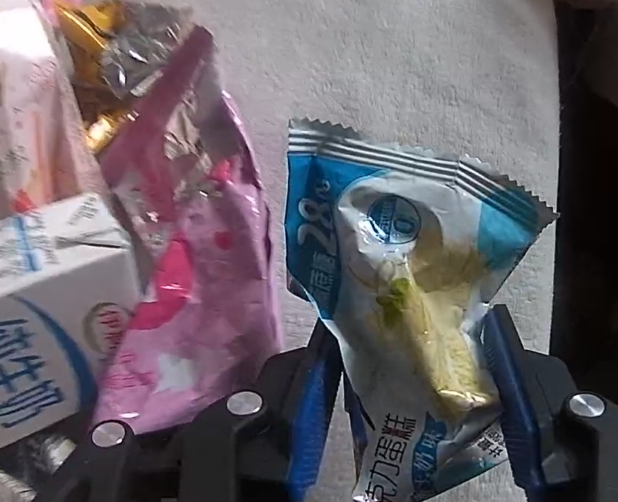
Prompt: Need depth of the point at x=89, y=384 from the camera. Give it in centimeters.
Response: 12.6cm

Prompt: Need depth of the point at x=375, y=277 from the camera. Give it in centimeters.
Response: 9.8cm

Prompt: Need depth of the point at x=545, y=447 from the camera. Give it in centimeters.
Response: 6.7cm

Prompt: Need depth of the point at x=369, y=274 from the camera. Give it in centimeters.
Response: 9.9cm

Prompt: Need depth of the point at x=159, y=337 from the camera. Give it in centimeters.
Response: 12.6cm

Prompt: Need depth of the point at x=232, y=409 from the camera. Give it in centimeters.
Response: 8.2cm

